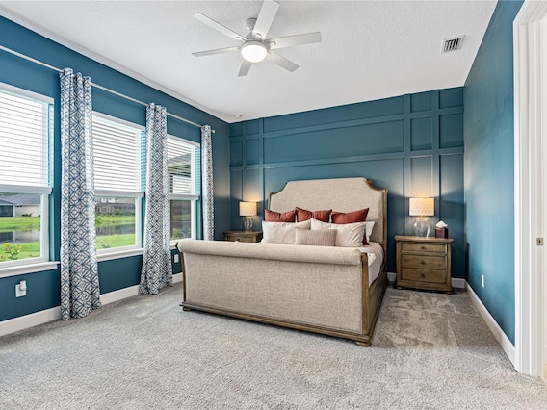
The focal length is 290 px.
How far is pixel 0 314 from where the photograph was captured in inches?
103

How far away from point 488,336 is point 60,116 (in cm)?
455

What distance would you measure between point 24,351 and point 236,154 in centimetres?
437

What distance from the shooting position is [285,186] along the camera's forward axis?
526 cm

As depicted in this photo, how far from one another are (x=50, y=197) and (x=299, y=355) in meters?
2.87

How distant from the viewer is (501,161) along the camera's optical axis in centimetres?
233

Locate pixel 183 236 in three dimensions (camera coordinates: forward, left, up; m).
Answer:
(4.93, 1.51, -0.53)

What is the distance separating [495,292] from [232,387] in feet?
7.54

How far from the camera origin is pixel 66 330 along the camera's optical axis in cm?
271

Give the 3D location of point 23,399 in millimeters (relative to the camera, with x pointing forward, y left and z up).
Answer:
(1731, 1463, -1142)

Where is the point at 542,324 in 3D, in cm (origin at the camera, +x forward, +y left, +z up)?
(187, -174, -77)

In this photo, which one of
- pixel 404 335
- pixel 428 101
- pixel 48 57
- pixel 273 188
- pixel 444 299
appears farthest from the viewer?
pixel 273 188

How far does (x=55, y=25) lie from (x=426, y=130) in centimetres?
469

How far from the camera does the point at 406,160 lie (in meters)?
4.48

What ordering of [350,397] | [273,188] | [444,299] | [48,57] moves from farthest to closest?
[273,188] → [444,299] → [48,57] → [350,397]

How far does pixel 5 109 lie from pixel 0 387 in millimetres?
2320

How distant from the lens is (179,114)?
467 centimetres

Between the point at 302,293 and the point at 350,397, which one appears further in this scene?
the point at 302,293

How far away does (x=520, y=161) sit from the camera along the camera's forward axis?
6.28 ft

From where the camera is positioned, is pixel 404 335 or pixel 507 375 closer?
pixel 507 375

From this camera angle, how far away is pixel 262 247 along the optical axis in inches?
105

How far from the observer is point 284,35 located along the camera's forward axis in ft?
9.70

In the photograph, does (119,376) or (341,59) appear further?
(341,59)
